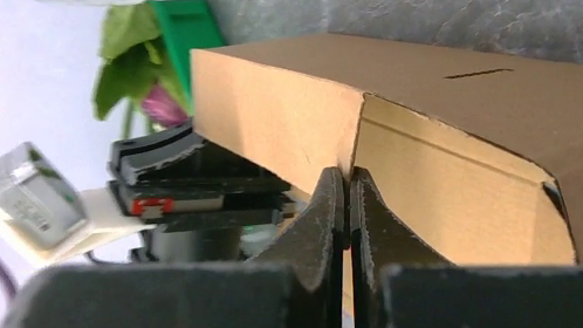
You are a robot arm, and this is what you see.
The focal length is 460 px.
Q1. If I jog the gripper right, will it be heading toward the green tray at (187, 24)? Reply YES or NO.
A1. NO

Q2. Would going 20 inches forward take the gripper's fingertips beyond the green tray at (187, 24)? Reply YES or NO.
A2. YES

